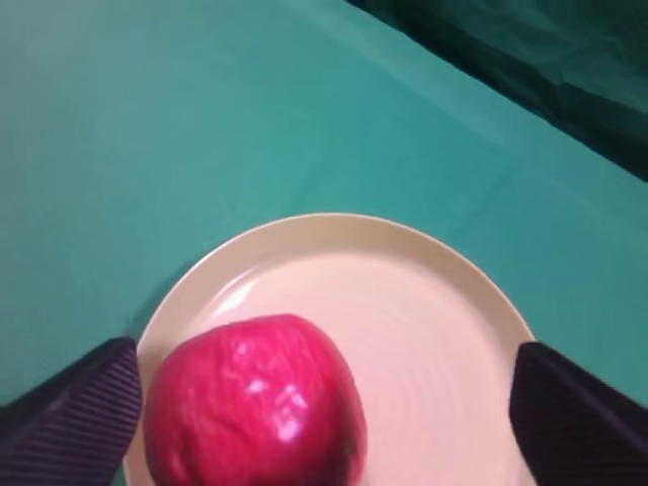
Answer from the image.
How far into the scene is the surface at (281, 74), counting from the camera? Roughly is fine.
Roughly 35 centimetres from the viewpoint.

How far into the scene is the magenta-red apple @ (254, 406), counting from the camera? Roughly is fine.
Roughly 15 centimetres from the viewpoint.

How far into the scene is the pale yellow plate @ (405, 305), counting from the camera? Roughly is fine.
Roughly 26 centimetres from the viewpoint.

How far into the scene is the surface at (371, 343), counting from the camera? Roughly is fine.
Roughly 24 centimetres from the viewpoint.

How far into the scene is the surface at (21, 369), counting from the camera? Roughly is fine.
Roughly 23 centimetres from the viewpoint.

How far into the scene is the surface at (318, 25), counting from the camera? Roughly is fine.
Roughly 39 centimetres from the viewpoint.

